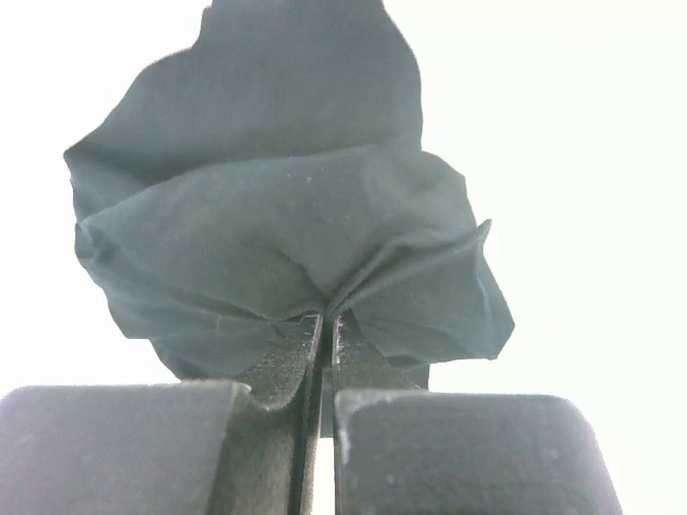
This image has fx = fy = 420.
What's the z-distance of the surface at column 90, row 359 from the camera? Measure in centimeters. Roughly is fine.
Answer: 28
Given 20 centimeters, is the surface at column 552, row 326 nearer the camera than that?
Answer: no
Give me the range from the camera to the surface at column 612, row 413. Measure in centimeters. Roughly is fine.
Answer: 39
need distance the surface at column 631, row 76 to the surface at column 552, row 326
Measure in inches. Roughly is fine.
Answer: 9
